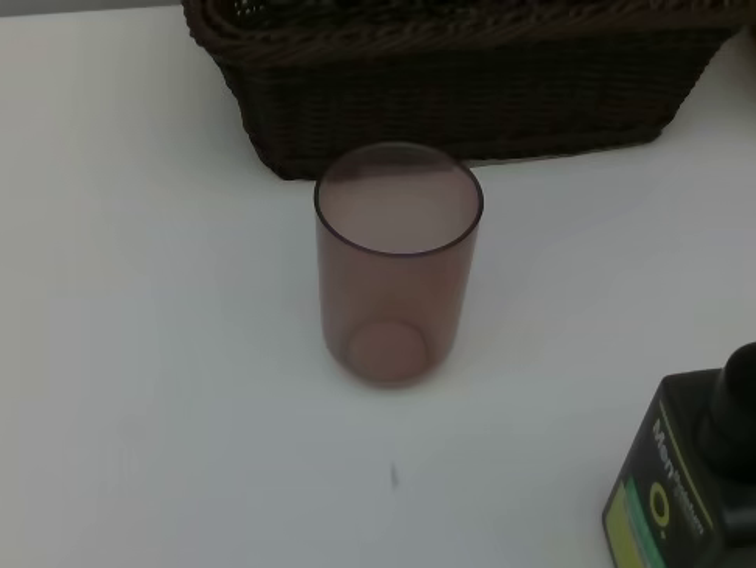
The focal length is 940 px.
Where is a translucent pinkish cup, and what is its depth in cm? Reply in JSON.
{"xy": [395, 257], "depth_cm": 34.9}
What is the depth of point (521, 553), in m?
0.381
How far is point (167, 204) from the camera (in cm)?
50.6
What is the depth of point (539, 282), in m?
0.474
